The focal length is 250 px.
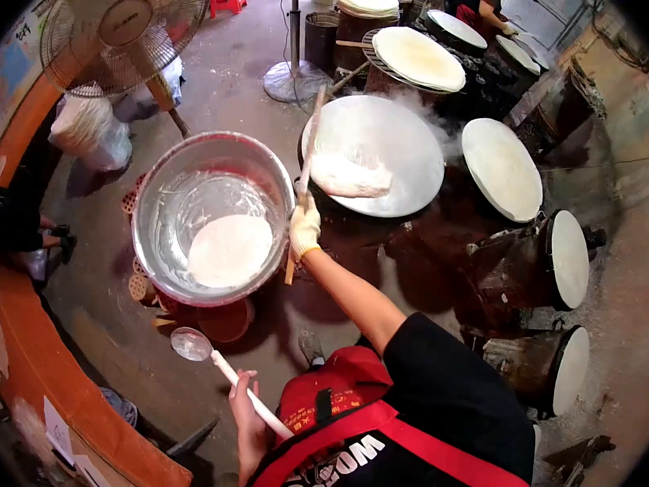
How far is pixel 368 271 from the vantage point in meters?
1.365

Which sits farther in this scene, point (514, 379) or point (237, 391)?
point (514, 379)

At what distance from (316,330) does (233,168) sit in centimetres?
84.2

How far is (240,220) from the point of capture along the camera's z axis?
0.786 m

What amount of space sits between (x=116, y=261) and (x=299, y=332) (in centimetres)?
124.3

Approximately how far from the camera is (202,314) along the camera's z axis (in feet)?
3.165

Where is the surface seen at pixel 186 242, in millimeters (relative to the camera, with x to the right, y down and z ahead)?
(-464, -6, 752)

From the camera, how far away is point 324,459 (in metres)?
0.207

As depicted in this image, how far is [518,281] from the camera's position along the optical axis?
2.641 feet

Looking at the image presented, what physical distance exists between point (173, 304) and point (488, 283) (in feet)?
4.368

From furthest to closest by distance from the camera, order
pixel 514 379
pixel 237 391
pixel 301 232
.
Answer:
1. pixel 514 379
2. pixel 301 232
3. pixel 237 391

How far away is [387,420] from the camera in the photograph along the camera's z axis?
228 millimetres

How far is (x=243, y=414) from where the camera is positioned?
0.329 metres

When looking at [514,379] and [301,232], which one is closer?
[301,232]

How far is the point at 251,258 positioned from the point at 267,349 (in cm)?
68.3

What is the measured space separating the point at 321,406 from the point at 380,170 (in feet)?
1.741

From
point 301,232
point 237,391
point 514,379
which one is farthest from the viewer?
point 514,379

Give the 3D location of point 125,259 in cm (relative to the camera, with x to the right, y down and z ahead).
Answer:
(-121.4, 8.8, 116.2)

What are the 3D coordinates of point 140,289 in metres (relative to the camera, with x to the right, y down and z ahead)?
(-0.674, 0.163, 0.725)

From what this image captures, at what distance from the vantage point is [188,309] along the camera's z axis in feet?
3.118

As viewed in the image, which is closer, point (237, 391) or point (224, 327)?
point (237, 391)

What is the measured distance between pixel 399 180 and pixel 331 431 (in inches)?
20.93

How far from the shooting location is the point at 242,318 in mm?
1006
